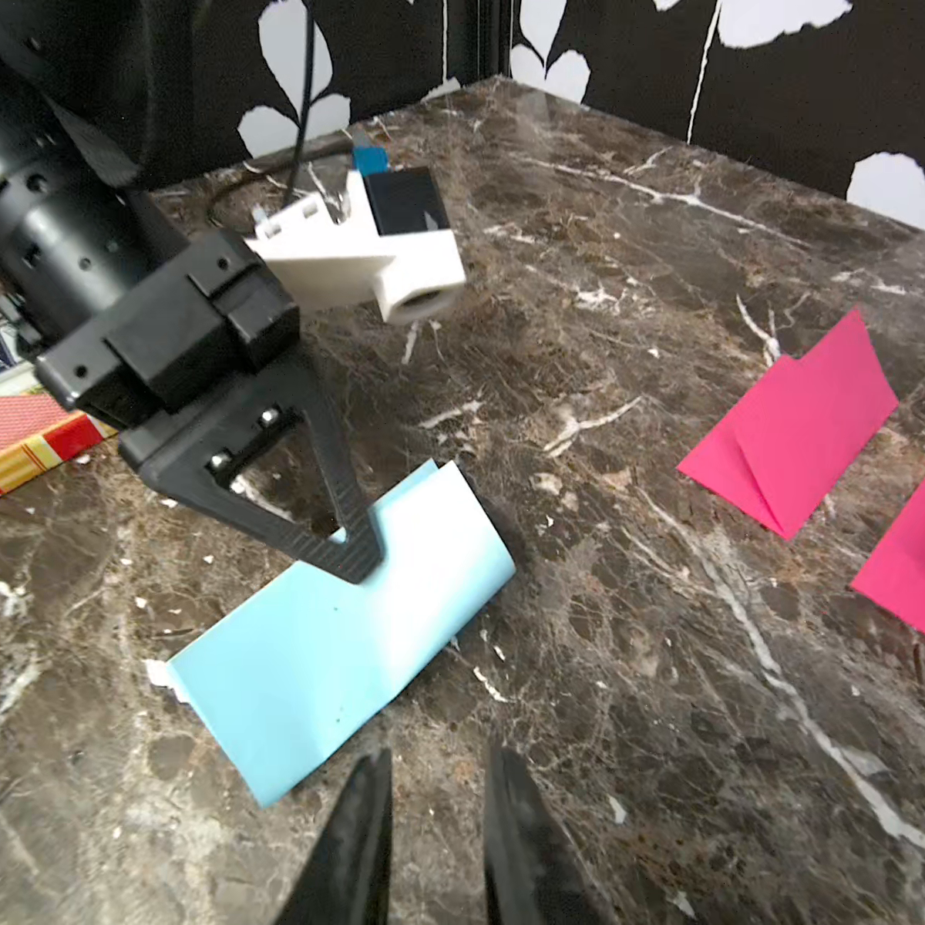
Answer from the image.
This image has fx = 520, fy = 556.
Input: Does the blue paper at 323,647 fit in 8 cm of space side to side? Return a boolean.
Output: True
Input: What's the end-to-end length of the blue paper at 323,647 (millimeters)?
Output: 117
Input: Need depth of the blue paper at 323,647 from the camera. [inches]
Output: 7.2
